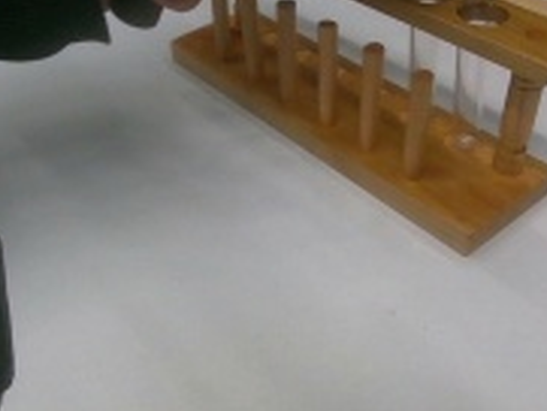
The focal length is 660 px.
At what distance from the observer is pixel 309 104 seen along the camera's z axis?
0.37 m

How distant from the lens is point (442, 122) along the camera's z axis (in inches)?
13.93

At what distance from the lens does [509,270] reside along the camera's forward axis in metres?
0.30

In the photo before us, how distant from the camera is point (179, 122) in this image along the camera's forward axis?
390 mm

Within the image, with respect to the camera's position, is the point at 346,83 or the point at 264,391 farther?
the point at 346,83

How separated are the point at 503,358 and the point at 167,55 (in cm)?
29.6

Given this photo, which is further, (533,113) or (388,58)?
(388,58)

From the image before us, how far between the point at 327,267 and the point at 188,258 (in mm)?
65

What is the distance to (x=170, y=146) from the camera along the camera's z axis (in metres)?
0.37

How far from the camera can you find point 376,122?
32.6cm

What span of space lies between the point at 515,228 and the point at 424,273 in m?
0.06

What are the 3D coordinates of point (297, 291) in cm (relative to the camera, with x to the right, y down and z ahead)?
(1.1, 3.8, 29.1)

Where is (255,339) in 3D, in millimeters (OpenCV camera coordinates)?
(-8, 56, 273)

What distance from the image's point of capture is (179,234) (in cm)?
32.0

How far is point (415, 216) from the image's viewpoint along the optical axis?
1.038ft

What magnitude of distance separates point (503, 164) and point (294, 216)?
10.3cm

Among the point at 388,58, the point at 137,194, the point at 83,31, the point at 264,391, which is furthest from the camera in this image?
the point at 388,58
